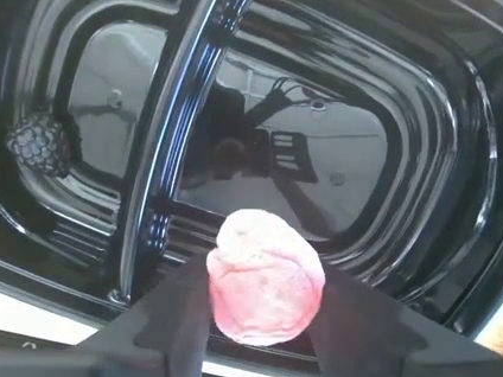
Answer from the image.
**I need to line up with the tupperware at pixel [415, 168]. How far sideways? (Unit: cm) No need to be exact.**
right by 7 cm

**How much reach is still needed along the approach axis to get level with the tupperware at pixel [415, 168]? (Unit: cm) No need to be exact.**
approx. 7 cm

**In the camera on the hand, the tupperware at pixel [415, 168] is how much up or down from the gripper center line? (Unit: cm) No need to be exact.**
up by 1 cm

